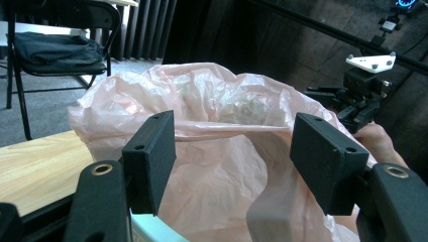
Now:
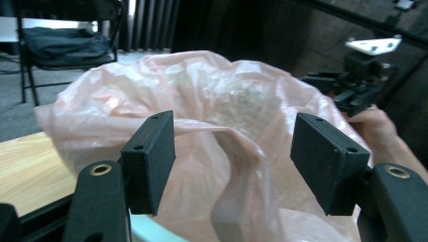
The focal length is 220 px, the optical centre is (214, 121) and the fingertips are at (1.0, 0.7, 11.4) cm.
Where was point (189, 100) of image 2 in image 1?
[194, 110]
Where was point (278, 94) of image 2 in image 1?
[281, 106]
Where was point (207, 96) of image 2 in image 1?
[213, 107]
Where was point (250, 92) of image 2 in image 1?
[254, 104]
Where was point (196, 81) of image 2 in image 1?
[203, 92]
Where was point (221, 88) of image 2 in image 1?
[227, 99]
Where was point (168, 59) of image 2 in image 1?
[176, 70]
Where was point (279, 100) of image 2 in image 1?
[282, 112]
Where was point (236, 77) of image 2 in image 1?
[241, 89]
